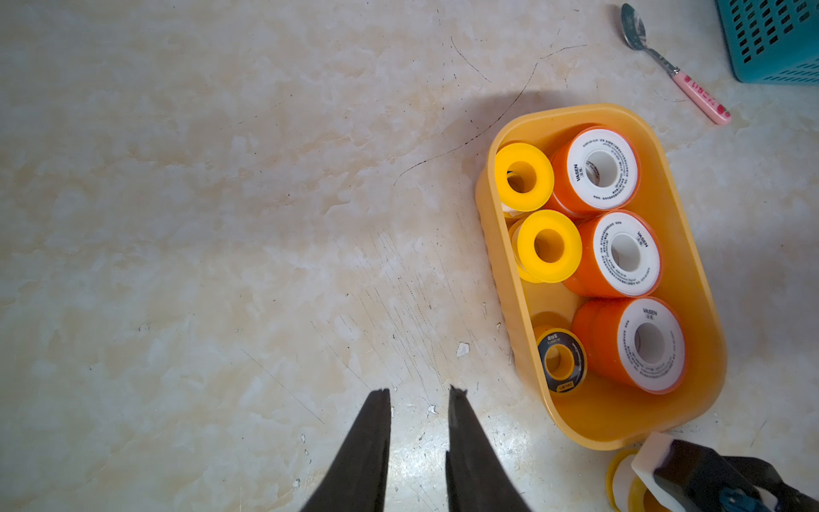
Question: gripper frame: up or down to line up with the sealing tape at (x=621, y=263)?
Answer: down

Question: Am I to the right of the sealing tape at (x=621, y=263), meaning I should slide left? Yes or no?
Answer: No

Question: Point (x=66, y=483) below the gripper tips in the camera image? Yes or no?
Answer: Yes

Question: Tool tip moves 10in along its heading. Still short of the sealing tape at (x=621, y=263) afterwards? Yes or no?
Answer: No

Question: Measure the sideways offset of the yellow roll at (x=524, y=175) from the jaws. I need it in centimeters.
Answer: right: 10

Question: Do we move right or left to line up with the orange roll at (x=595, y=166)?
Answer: right

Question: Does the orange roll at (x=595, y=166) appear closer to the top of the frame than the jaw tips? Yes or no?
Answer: Yes

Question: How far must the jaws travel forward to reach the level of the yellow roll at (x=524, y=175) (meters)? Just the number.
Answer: 0.19

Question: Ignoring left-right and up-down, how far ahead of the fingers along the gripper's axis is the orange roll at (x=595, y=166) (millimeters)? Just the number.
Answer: 197

